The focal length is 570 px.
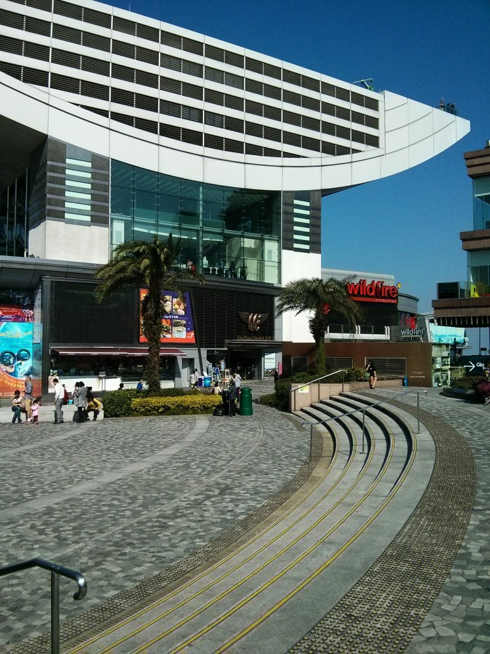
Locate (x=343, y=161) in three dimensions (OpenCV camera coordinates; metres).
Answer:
(10.11, -16.97, 58.19)

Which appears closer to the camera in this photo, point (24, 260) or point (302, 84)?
point (24, 260)

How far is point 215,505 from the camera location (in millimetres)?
11898

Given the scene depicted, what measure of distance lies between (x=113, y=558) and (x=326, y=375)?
20.1 meters

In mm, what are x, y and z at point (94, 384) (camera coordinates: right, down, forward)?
(-11348, 4343, 42688)

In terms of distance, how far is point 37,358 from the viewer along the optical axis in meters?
40.8

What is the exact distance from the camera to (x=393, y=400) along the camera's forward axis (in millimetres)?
23406

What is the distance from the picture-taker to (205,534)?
10094 mm

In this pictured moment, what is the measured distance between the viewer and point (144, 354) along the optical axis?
4428 cm

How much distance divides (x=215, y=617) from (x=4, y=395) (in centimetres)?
3830

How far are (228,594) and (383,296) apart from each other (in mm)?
61361

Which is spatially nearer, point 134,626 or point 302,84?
point 134,626

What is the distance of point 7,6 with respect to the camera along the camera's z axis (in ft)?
138

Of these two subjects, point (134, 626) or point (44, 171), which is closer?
point (134, 626)

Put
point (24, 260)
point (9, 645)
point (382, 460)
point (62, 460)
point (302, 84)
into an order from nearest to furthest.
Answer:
point (9, 645) → point (382, 460) → point (62, 460) → point (24, 260) → point (302, 84)

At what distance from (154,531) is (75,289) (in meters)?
34.0

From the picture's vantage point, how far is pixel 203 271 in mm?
50531

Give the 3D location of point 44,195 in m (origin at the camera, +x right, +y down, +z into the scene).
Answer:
(-14.98, -9.82, 42.50)

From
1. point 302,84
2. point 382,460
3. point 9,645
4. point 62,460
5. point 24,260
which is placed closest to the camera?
point 9,645

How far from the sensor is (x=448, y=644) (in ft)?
19.0

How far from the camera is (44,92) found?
43062 mm

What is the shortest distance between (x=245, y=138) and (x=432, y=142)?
22282 millimetres

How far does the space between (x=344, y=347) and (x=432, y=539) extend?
2668cm
